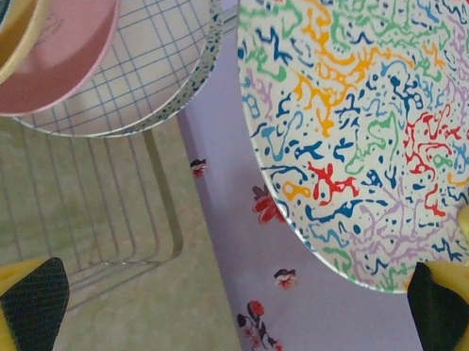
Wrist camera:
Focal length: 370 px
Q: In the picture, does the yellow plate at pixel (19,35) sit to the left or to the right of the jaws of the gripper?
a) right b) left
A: b)
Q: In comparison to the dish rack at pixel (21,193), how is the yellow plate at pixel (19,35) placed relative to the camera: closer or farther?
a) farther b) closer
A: b)
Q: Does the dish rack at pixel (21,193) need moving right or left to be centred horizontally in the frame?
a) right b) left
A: a)
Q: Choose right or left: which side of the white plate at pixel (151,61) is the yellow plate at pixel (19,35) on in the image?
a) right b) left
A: b)
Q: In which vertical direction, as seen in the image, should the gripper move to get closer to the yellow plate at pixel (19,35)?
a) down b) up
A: b)
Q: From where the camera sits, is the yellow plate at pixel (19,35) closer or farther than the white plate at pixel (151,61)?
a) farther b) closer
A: b)
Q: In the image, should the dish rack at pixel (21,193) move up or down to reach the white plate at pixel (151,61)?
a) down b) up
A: b)
